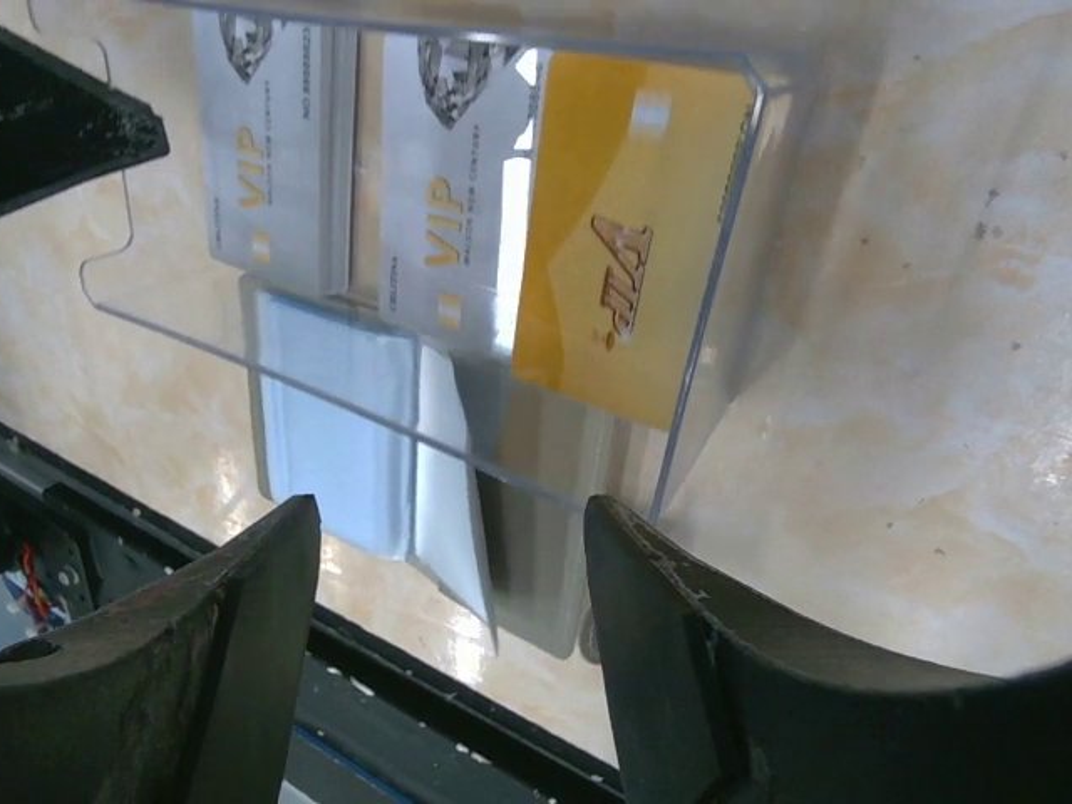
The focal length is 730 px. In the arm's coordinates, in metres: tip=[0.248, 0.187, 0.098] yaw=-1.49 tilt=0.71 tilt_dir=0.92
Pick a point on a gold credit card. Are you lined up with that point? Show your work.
Gold credit card: at (645, 121)
Where the gripper would land if lowered straight down: (583, 401)
Gap right in the image ~ 0.012 m
Gap up in the image ~ 0.072 m
Image right, in the arm's axes = (cos(yaw), sin(yaw)) = (cos(-1.49), sin(-1.49)) = (0.081, -0.997)
Image up, in the arm's axes = (-sin(yaw), cos(yaw)) = (0.997, 0.081)
Move = gap right * image right + gap up * image up = 0.012 * (0.081, -0.997) + 0.072 * (0.997, 0.081) = (0.073, -0.006) m
Target = tip + move = (0.248, 0.187) + (0.073, -0.006) = (0.321, 0.181) m
Length of the move = sqrt(0.073**2 + (-0.006)**2) = 0.073 m
Lined up (within 0.02 m)? 0.073 >= 0.02, so no
